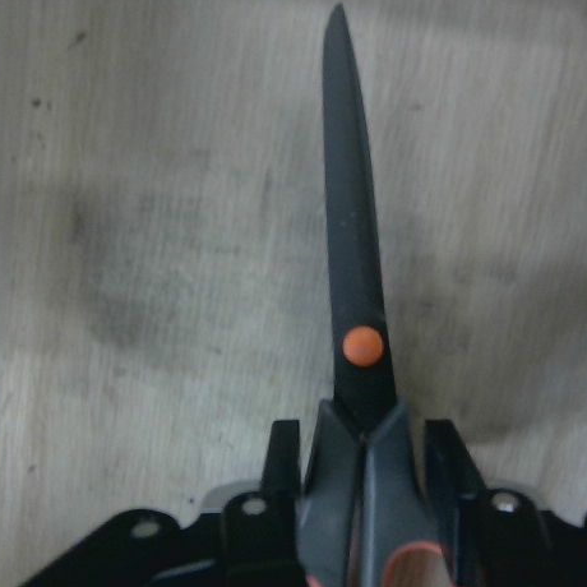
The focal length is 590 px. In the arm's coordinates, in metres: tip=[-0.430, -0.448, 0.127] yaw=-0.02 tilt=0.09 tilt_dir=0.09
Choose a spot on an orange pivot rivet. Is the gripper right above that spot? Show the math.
Orange pivot rivet: pixel (361, 346)
Spot straight below the gripper: (362, 496)
Error right in the picture ≈ -0.002 m
Error up in the picture ≈ 0.044 m
Picture right, in the arm's axes = (cos(yaw), sin(yaw)) = (cos(-0.02), sin(-0.02)) = (1.000, -0.020)
Picture up, in the arm's axes = (-sin(yaw), cos(yaw)) = (0.020, 1.000)
Move = error right * picture right + error up * picture up = -0.002 * (1.000, -0.020) + 0.044 * (0.020, 1.000) = (-0.001, 0.044) m
New position = tip + move = (-0.430, -0.448) + (-0.001, 0.044) = (-0.431, -0.404) m
Length of the move = sqrt((-0.001)^2 + 0.044^2) = 0.044 m
Lined up (within 0.02 m)? 0.044 >= 0.02, so no
